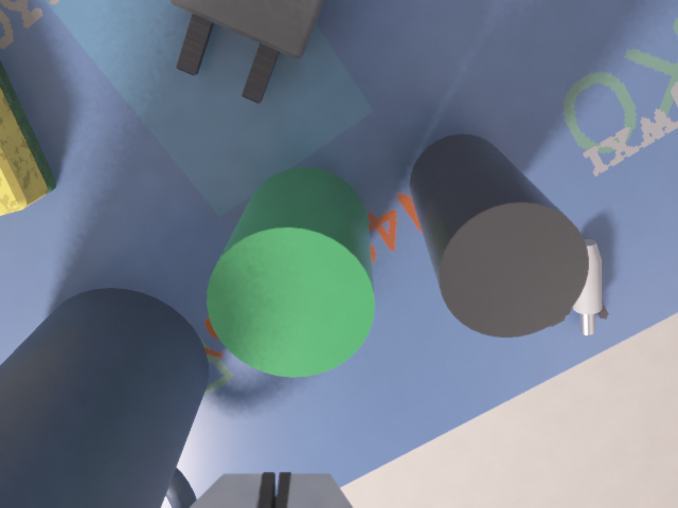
The lateral and vertical move bringing the gripper in line with the cylinder at (296, 276) is 0.0 centimetres right and 1.5 centimetres up.
In the plane at right angles to the fingers, the tool must move to align with the cylinder at (495, 239) by 4.7 centimetres right and 3.2 centimetres up.
Lining my fingers up with the mug takes a sideways move of 5.7 centimetres left.
The left-right offset of the plug at (590, 292) with respect to the end effector is 10.3 centimetres right.
Depth-wise, along the approach, the plug at (590, 292) lies in front of the fingers by 10.7 centimetres.
